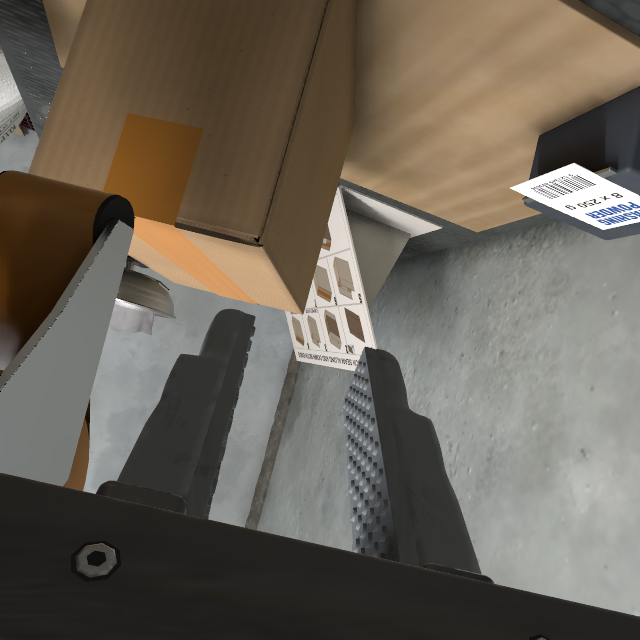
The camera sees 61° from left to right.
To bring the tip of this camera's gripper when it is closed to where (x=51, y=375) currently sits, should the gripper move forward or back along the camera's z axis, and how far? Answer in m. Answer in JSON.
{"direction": "forward", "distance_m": 0.042}

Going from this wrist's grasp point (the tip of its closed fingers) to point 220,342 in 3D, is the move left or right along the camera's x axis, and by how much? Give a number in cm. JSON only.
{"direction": "left", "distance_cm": 1.8}

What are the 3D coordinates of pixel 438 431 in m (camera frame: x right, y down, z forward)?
(0.195, 0.183, 0.883)

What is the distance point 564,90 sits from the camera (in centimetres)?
45.4

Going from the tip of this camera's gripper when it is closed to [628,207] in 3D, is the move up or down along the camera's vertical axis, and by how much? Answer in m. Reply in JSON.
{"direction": "up", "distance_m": 0.109}

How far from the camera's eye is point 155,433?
92 mm

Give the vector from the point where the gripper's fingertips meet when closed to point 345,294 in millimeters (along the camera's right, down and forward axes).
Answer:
(48, -54, 744)

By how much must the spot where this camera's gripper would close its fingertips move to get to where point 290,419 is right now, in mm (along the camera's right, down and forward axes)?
(-80, 276, 1398)

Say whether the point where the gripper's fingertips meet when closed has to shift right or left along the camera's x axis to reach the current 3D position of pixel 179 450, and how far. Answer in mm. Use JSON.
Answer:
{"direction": "left", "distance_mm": 18}

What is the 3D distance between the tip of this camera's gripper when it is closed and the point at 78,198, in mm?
119

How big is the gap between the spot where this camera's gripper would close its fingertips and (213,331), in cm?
3.1

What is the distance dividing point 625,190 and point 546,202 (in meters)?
0.072

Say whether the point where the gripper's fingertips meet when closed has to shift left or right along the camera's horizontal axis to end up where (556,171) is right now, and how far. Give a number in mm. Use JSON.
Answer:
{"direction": "right", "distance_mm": 198}

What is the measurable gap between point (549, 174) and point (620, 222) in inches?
4.23

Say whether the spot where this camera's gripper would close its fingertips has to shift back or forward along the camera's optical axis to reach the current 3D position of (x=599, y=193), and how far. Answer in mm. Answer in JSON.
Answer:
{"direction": "forward", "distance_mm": 302}

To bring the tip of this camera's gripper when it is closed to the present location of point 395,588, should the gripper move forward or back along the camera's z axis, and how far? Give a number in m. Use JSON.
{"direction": "back", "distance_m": 0.090}

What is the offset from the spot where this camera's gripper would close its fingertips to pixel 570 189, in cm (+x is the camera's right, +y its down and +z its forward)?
(22.0, -12.3, 30.9)

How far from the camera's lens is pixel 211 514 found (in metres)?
1.554

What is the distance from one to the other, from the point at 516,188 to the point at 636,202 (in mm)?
97

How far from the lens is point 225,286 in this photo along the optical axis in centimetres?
50.7
